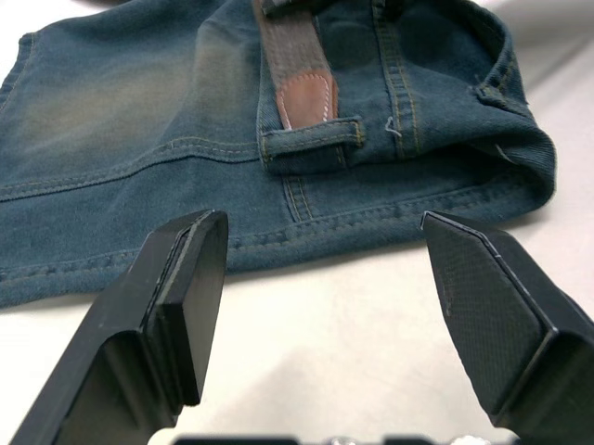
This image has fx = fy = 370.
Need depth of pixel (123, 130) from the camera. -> 0.237 meters.
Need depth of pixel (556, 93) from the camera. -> 0.189 meters.
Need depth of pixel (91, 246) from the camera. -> 0.187 meters.
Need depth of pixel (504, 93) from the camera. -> 0.177 meters.
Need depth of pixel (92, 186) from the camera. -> 0.211 meters.
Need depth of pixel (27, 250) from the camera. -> 0.192 meters.
